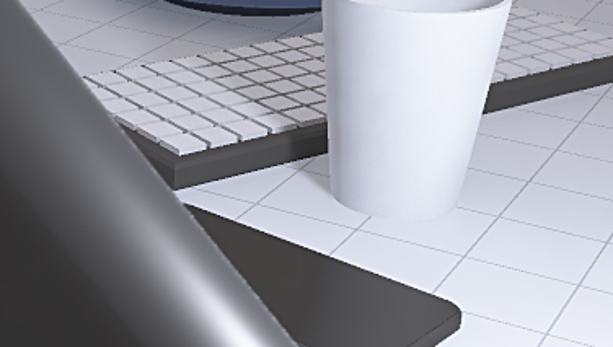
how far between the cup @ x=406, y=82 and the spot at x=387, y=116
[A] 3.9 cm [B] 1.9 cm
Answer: B
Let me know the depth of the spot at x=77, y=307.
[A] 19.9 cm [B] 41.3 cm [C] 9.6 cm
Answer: A
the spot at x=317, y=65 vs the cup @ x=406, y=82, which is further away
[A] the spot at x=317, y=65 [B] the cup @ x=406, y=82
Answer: A
